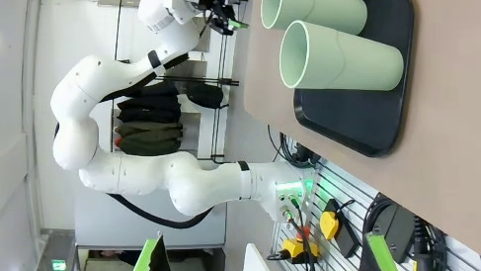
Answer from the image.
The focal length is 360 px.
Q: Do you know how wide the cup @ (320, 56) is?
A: That'd be about 72 millimeters.
